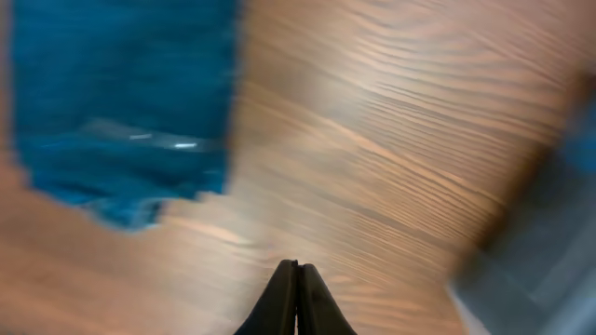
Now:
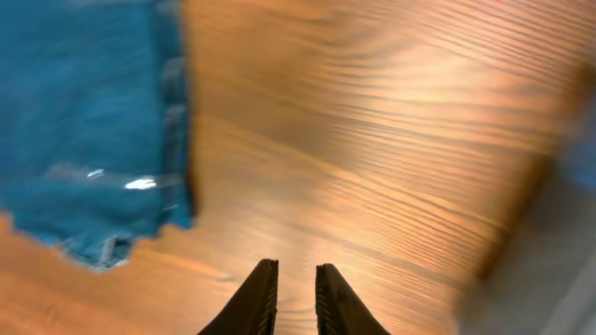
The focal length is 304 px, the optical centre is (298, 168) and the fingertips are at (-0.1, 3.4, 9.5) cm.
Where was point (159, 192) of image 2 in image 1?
[202, 156]
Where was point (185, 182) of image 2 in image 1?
[227, 148]
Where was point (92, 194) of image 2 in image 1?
[134, 154]
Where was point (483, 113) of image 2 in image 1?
[501, 103]
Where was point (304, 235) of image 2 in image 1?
[325, 202]
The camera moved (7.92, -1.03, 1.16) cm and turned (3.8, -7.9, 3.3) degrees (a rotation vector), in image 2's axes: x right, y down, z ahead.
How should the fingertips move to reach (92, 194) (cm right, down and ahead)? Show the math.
Same point in image 1: (134, 154)
Lens distortion: small
Without the rotation = (134, 154) rotated by (-3.8, 7.9, -3.3) degrees = (185, 182)
Parallax in x = 185 − 92 = 93 px
Pixels from centre = 185 − 298 = -113 px
Depth = (focal length × move right − pixels from centre × move ahead) ÷ parallax = (304 × 7.92 − (-113) × 1.16) ÷ 93 = (2407.68 − (-131.08)) ÷ 93 = 2538.76 ÷ 93 = 27.3 cm
Right of the camera ≈ -18.8 cm
Down from the camera ≈ 2.3 cm
Offset = (right, down, depth) − fingertips = (-18.8, 2.3, 27.3) − (-0.1, 3.4, 9.5) = (-18.7, -1.1, 17.8) cm
Would closing now pinch that exact spot? no
